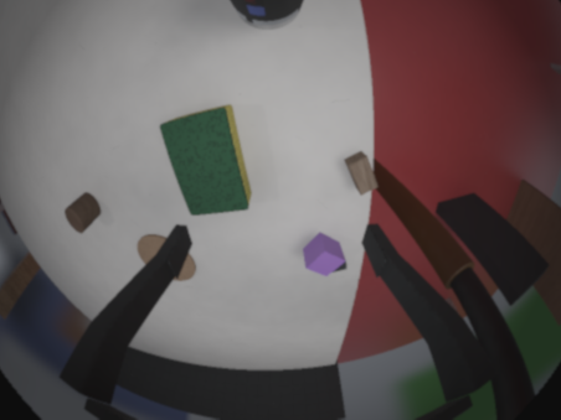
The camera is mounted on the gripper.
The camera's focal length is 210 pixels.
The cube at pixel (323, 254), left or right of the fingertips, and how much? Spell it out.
five centimetres to the right

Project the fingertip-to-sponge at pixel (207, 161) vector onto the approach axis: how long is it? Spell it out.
seven centimetres

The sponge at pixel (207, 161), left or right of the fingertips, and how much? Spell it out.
six centimetres to the left

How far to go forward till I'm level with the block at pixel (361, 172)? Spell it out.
eight centimetres

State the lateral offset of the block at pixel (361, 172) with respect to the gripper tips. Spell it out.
eight centimetres to the right

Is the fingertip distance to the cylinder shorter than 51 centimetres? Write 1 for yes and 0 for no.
1

